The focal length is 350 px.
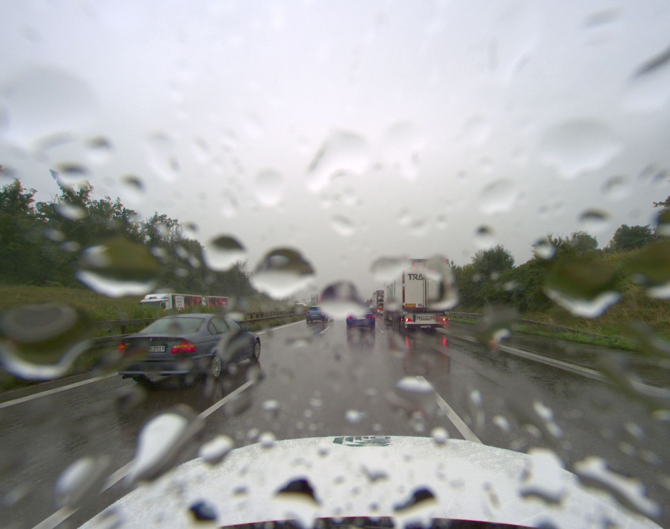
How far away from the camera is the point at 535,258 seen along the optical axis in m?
25.7

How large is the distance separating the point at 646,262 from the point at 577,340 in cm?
926

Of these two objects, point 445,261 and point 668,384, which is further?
point 445,261

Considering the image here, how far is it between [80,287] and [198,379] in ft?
194

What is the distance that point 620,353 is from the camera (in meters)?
11.3

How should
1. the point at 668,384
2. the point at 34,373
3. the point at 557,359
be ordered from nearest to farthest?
1. the point at 668,384
2. the point at 34,373
3. the point at 557,359

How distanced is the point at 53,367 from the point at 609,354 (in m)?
16.4

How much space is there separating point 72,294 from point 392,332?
47.7m

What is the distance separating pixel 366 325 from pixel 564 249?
51.3 feet

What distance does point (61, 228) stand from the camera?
6758 centimetres

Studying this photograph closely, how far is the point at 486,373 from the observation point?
23.7 ft

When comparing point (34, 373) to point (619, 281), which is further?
point (619, 281)

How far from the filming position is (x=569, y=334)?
555 inches

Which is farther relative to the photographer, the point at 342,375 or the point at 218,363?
the point at 342,375

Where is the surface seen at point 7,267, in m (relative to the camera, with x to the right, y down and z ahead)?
(-47.17, 0.78, 54.54)

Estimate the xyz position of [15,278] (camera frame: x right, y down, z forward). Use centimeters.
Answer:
(-4577, 234, 5399)

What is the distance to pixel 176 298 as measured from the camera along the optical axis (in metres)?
39.5

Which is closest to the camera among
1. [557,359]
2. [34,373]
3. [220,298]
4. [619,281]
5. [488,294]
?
[34,373]

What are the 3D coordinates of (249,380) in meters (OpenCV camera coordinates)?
(-1.73, 2.36, 7.12)

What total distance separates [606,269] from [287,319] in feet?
81.3

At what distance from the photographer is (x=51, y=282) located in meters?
49.6

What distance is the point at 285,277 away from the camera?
6456 centimetres

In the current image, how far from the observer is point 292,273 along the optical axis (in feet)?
212
